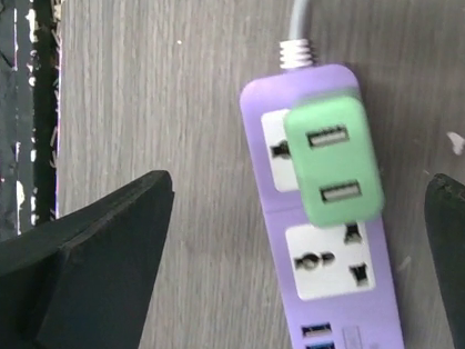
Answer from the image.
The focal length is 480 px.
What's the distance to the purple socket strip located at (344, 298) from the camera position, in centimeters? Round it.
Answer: 21 cm.
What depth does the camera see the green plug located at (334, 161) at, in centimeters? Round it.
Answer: The depth is 15 cm.
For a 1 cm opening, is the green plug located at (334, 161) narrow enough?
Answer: No.
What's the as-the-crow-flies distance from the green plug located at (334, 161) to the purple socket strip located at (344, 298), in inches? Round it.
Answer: Roughly 3 in.
